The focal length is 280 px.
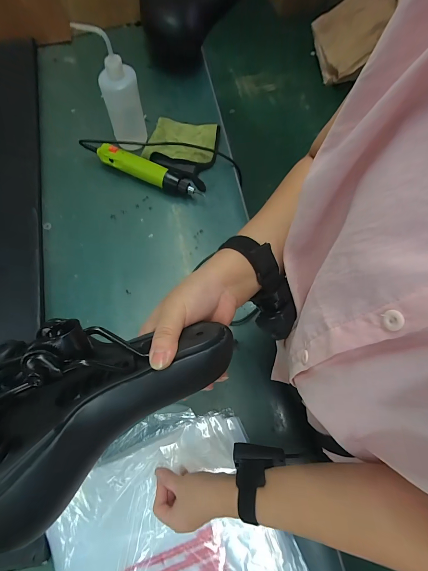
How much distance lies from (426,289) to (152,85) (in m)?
0.85

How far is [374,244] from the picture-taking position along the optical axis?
182 mm

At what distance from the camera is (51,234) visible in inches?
23.08

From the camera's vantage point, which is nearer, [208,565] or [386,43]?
[386,43]

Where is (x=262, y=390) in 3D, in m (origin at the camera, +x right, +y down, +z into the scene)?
(0.086, 0.196, 0.501)

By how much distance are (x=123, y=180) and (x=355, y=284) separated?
611mm

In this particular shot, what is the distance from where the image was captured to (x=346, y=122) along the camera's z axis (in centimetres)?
21.7

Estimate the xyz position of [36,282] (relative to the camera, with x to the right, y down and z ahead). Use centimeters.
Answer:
(-36.0, -0.3, 53.2)

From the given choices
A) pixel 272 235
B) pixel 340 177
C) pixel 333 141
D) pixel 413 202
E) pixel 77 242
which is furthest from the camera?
pixel 77 242

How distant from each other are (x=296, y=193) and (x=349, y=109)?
0.11 m

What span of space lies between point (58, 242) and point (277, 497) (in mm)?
594

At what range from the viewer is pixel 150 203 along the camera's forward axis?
2.092 ft

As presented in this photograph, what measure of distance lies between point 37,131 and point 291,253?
729 mm

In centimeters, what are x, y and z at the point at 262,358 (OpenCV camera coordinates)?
(8.7, 14.1, 51.8)

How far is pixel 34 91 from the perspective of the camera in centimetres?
74.6

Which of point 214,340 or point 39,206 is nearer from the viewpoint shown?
point 214,340

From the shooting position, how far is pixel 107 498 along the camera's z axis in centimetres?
39.2

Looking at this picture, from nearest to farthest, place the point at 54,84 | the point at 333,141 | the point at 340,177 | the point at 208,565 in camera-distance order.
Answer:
the point at 340,177
the point at 333,141
the point at 208,565
the point at 54,84

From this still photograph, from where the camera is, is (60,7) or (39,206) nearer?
(39,206)

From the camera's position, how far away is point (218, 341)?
0.724ft

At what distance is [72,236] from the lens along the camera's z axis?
22.84 inches

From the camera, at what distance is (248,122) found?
1512 mm

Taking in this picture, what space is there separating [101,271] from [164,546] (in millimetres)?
493
